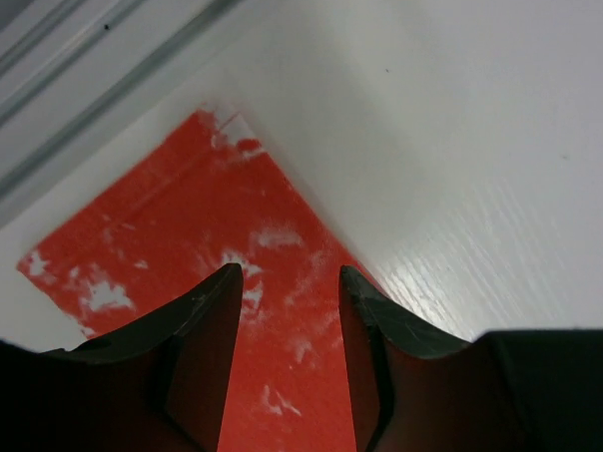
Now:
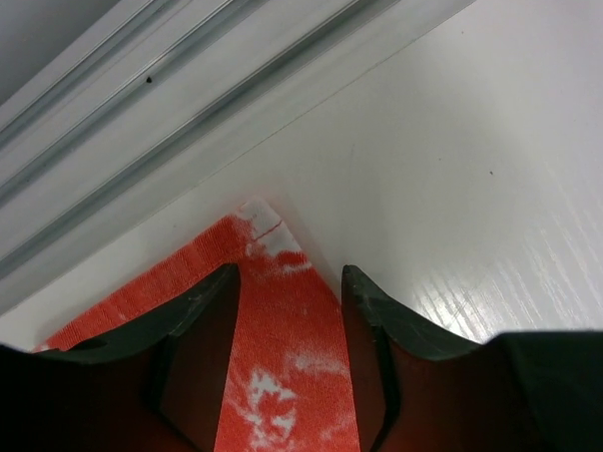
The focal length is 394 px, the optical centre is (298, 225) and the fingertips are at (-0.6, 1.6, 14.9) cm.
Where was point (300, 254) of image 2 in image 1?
[255, 140]
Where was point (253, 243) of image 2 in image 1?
[216, 135]
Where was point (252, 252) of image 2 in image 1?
[216, 144]
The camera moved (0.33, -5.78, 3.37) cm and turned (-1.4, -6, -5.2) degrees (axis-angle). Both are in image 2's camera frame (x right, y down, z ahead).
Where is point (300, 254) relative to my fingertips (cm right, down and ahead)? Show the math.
Same point in image 1: (255, 140)
Lens distortion: small
Without the rotation = (255, 140) rotated by (1.4, 6, 5.2) degrees = (305, 129)
Parallax in y = 129 - 254 = -125 px
Pixels from centre = 129 - 225 = -96 px
Depth = (focal length * move down - pixels from centre * move ahead) / parallax = (394 * (-5.78) - (-96) * 3.37) / (-125) = (-2277.32 - (-323.52)) / (-125) = -1953.8 / (-125) = 15.6 cm
Right of the camera = (x - centre x) * depth / focal length = (300 - 298) * 15.6 / 394 = 0.1 cm
Down from the camera = (y - centre y) * depth / focal length = (254 - 225) * 15.6 / 394 = 1.1 cm
From the fingertips = (right, down, depth) - fingertips = (0.1, 1.1, 15.6) - (-0.6, 1.6, 14.9) = (0.7, -0.5, 0.7) cm
Between the fingers? maybe
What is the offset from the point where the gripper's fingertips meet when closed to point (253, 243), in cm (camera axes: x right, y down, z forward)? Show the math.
Same point in image 1: (216, 135)
Lens distortion: small
Without the rotation = (216, 135) rotated by (1.4, 6, 5.2) degrees = (267, 121)
Parallax in y = 121 - 243 = -122 px
Pixels from centre = 121 - 225 = -104 px
Depth = (focal length * move down - pixels from centre * move ahead) / parallax = (394 * (-5.78) - (-104) * 3.37) / (-122) = (-2277.32 - (-350.48)) / (-122) = -1926.84 / (-122) = 15.8 cm
Right of the camera = (x - centre x) * depth / focal length = (253 - 298) * 15.8 / 394 = -1.8 cm
Down from the camera = (y - centre y) * depth / focal length = (243 - 225) * 15.8 / 394 = 0.7 cm
From the fingertips = (right, down, depth) - fingertips = (-1.8, 0.7, 15.8) - (-0.6, 1.6, 14.9) = (-1.2, -0.9, 0.9) cm
Between the fingers? maybe
